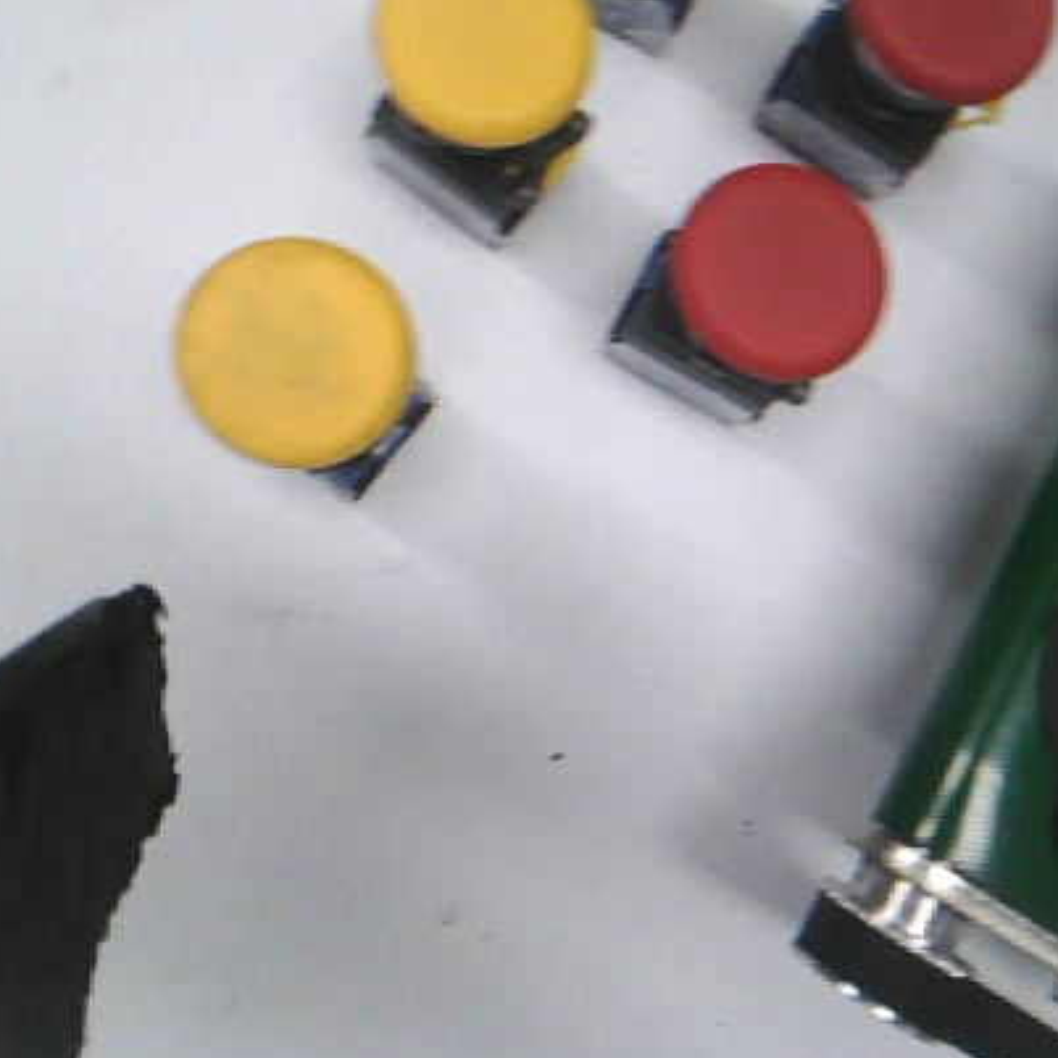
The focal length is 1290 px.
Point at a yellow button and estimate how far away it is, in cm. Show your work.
Position in the image: (485, 22)
Opposite edges: (377, 38), (593, 38)
Size in pixels = 593 - 377 = 216 px
True size ≈ 3.6 cm
Depth = focal length · true size / size in pixels = 1290 · 3.6 / 216 = 21.5 cm
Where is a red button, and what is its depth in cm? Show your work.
Position in the image: (777, 272)
Opposite edges: (703, 197), (856, 349)
Size in pixels = √((856 - 703)² + (349 - 197)²) = 216 px
True size ≈ 3.7 cm
Depth = focal length · true size / size in pixels = 1290 · 3.7 / 216 = 22.1 cm
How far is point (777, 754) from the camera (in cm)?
28.1
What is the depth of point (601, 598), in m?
0.28
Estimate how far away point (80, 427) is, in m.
0.27
